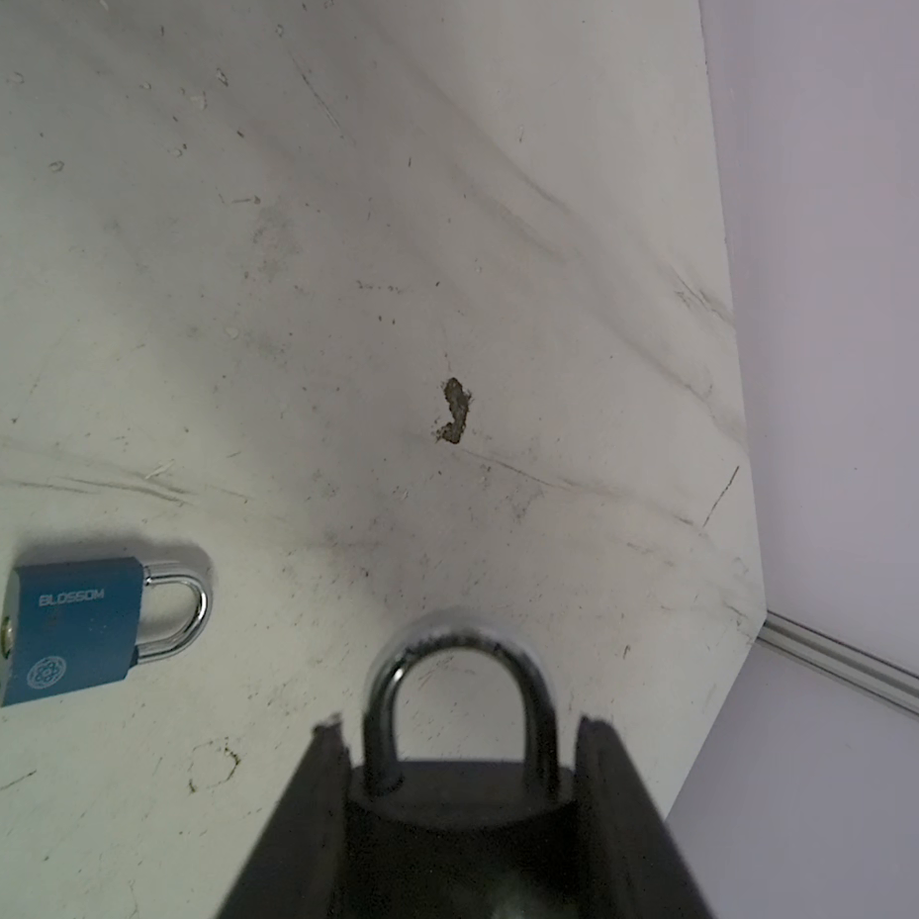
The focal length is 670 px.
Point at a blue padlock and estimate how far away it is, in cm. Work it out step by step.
Pixel: (71, 604)
Edge pixels: (86, 561), (111, 682)
Span in the image = sqrt((111 - 86)^2 + (682 - 561)^2) = 124 px
Actual span ≈ 3.8 cm
Distance = focal length * actual span / span in the image = 670 * 3.8 / 124 = 20.5 cm
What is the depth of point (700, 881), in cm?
69.2
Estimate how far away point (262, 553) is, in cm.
25.9
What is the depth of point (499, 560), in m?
0.374
